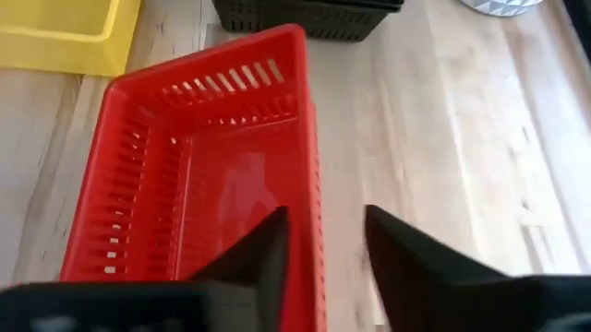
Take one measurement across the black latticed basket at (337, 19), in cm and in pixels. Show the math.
Physical span ≈ 13.3 cm
Opposite edges: (221, 20), (380, 20)
Apparent span = 380 − 221 = 159 px
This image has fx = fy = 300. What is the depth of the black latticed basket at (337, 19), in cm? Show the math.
Depth = focal length × physical span / apparent span = 300 × 13.3 / 159 = 25.1 cm
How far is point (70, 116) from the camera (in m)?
0.221
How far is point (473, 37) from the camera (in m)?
0.315
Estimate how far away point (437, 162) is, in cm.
25.5
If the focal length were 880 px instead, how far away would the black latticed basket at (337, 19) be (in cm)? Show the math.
Depth = focal length × physical span / apparent span = 880 × 13.3 / 159 = 73.6 cm
